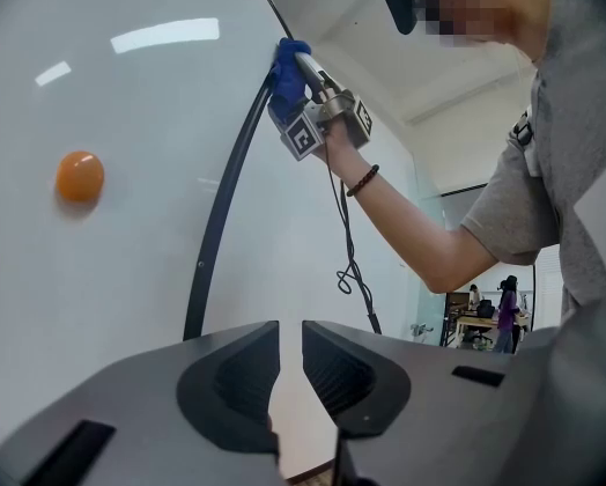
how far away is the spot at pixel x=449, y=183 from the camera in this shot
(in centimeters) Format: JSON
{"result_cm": 163.2}
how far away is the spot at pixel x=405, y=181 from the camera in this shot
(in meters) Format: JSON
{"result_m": 1.250}
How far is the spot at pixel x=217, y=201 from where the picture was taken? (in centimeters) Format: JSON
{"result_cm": 16.1}
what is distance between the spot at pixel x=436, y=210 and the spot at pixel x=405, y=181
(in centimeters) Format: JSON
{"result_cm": 74.6}
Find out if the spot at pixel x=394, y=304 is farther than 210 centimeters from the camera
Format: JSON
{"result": false}
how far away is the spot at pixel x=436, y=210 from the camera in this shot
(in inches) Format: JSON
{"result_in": 64.0}
